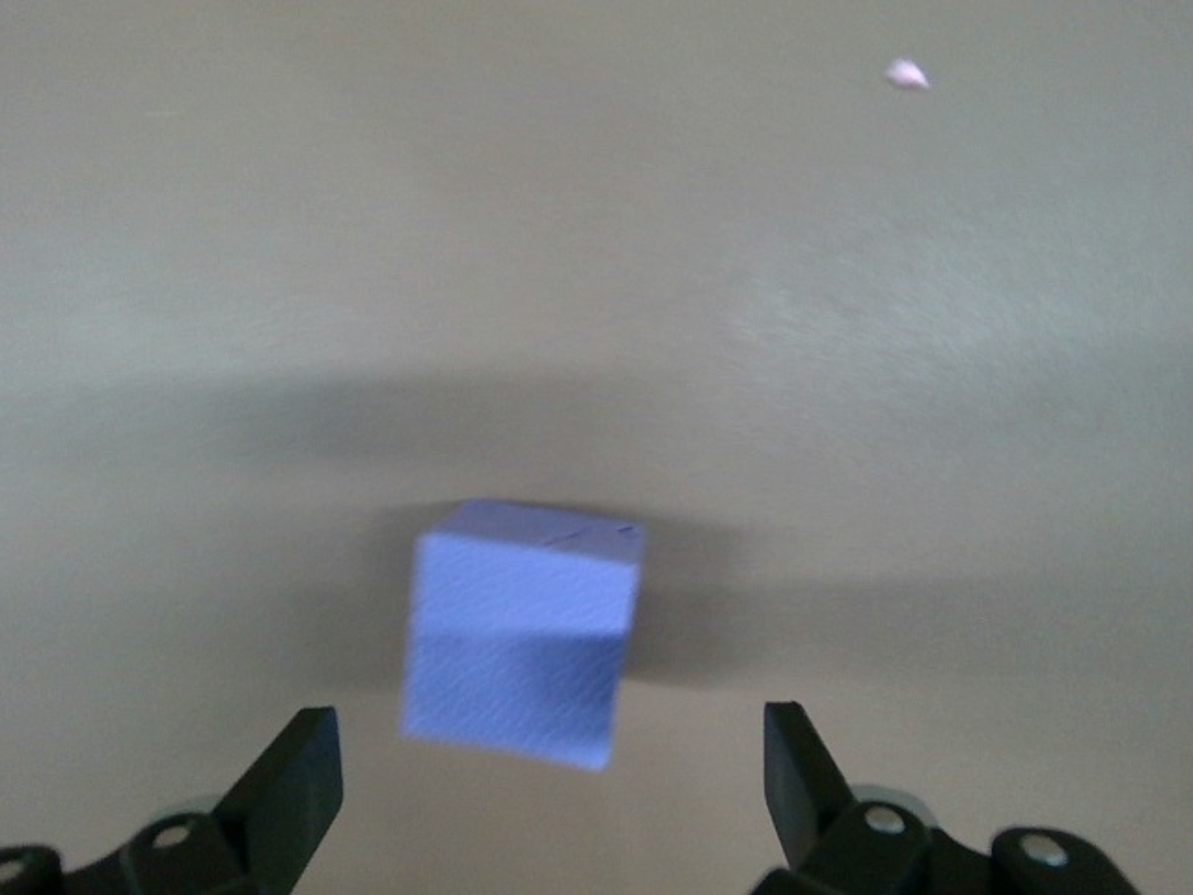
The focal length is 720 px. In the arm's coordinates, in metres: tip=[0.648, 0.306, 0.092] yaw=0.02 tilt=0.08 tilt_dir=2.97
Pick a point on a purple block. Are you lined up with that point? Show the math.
Purple block: at (524, 633)
Going straight down, the gripper lands at: (570, 657)
Gap right in the picture ~ -0.013 m
Gap up in the picture ~ 0.006 m
Picture right, in the arm's axes = (cos(yaw), sin(yaw)) = (cos(0.02), sin(0.02)) = (1.000, 0.020)
Picture up, in the arm's axes = (-sin(yaw), cos(yaw)) = (-0.020, 1.000)
Move = gap right * picture right + gap up * picture up = -0.013 * (1.000, 0.020) + 0.006 * (-0.020, 1.000) = (-0.013, 0.006) m
Target = tip + move = (0.648, 0.306) + (-0.013, 0.006) = (0.635, 0.312) m
Distance to move = sqrt((-0.013)**2 + 0.006**2) = 0.014 m
Lined up (within 0.02 m)? 0.014 < 0.02, so yes
